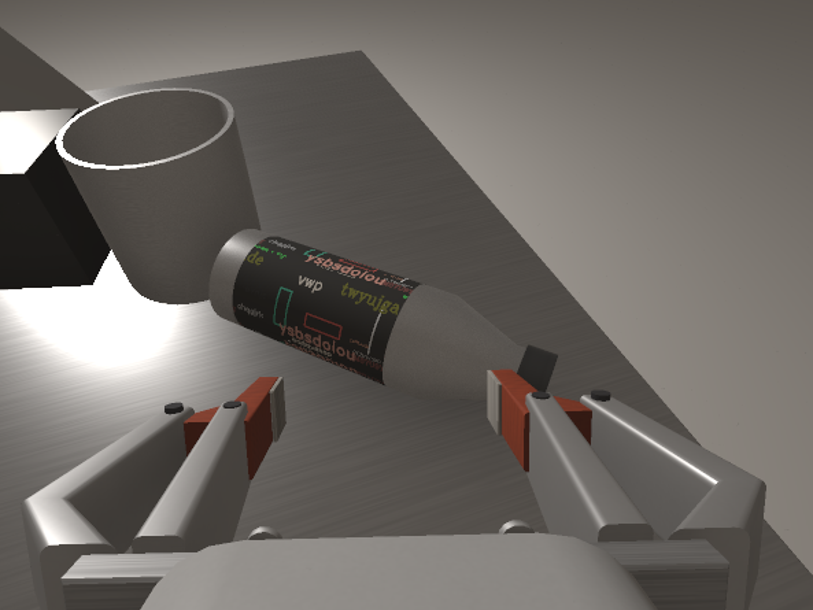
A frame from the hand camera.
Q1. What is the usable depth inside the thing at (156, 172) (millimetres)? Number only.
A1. 87

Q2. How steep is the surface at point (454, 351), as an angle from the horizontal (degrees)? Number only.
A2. 41

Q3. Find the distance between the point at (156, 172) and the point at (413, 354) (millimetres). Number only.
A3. 146

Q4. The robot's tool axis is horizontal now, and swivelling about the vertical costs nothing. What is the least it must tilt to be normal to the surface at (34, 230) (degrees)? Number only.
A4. 0

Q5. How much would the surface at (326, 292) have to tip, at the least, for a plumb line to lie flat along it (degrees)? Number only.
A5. 65

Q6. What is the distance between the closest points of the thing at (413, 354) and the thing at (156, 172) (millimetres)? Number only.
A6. 17

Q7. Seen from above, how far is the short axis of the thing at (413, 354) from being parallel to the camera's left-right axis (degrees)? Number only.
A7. 66

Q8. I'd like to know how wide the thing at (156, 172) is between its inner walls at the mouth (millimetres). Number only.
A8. 83

